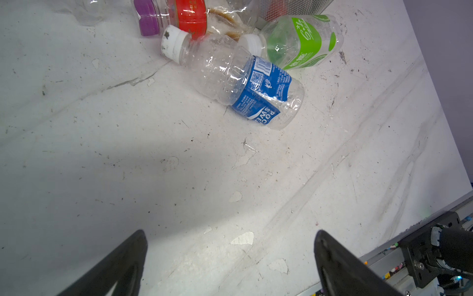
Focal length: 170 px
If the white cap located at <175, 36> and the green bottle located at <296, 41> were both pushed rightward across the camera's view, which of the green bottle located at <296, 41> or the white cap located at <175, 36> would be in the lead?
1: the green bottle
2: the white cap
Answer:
1
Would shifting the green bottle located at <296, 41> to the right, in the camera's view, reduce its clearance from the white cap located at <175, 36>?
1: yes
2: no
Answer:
2
